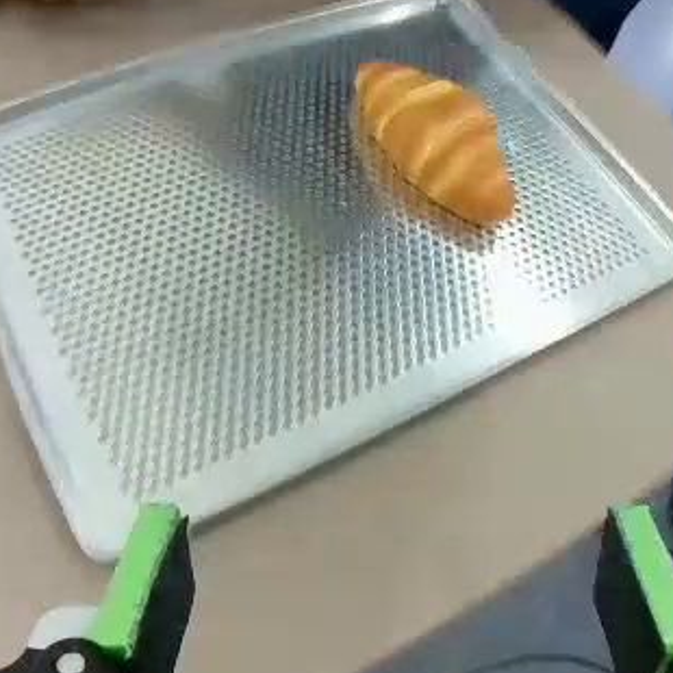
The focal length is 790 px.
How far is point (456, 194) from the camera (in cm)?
45.9
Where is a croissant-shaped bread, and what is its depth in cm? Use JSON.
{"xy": [428, 124], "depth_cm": 45.8}
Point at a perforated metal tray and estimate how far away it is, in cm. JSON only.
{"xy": [226, 298], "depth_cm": 42.3}
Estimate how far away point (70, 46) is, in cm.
51.5
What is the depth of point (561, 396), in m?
0.42
